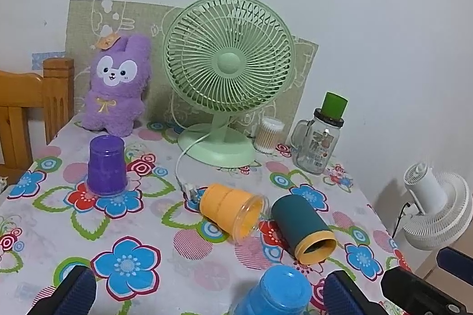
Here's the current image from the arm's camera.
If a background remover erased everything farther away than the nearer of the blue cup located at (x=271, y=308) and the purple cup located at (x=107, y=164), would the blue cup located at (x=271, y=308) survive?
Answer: yes
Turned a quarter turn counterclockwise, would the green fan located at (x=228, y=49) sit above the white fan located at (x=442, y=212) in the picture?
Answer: no
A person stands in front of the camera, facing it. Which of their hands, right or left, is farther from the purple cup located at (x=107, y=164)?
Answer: left
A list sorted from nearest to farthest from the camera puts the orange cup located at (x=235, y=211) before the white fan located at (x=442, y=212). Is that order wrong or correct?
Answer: correct
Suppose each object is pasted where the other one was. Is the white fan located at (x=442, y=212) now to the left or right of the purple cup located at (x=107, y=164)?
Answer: left
